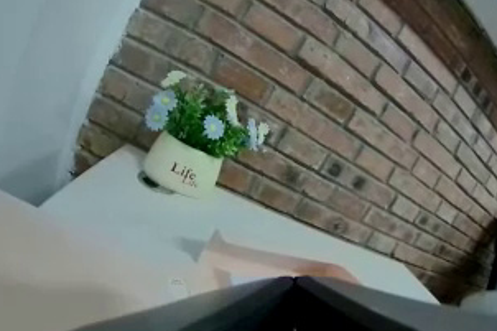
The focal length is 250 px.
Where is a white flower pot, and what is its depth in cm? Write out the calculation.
Location: (183, 170)
Opposite edges: (148, 152), (214, 183)
Span in the image = sqrt((214 - 148)^2 + (183 - 152)^2) = 73 px
Real span ≈ 11.5 cm
Depth = focal length * real span / span in the image = 250 * 11.5 / 73 = 39.4 cm
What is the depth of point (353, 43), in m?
0.485
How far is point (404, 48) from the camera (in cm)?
51.6
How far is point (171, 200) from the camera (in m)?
0.350
